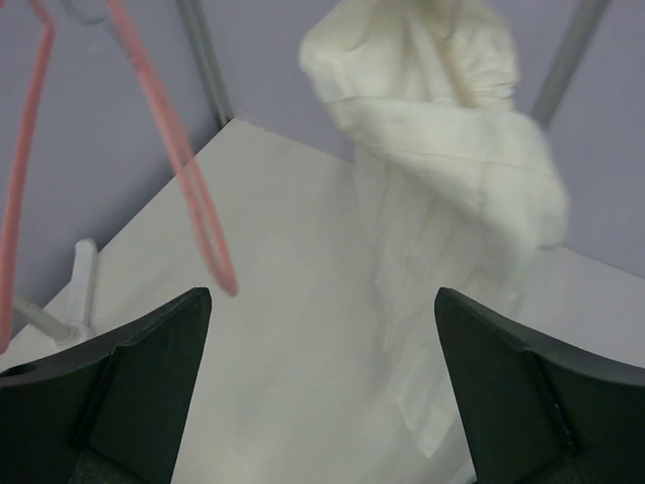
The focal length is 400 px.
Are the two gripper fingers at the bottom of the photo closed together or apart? They are apart, with a wide gap between them.
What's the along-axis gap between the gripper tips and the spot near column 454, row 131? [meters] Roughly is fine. 0.13 metres
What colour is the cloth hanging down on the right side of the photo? White or cream.
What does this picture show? A view past two dark gripper fingers shows a pale fabric hanging over a white surface, with pink straps or loops dangling on the left and grey panels behind.
